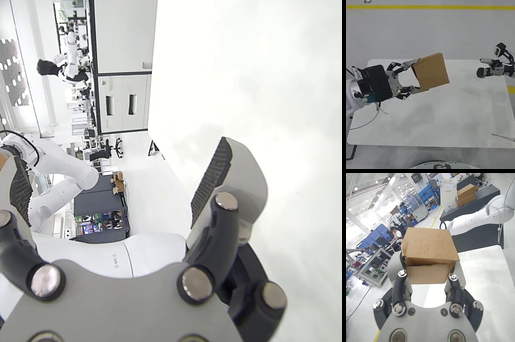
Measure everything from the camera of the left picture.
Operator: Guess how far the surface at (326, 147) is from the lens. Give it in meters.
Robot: Roughly 0.273 meters.
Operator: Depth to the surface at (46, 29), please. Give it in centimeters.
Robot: Roughly 481.1 centimeters.
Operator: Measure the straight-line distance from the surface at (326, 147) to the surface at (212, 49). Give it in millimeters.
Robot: Roughly 297 millimeters.
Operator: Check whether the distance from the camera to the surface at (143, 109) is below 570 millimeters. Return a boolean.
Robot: False
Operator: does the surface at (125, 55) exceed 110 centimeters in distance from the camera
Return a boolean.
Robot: False
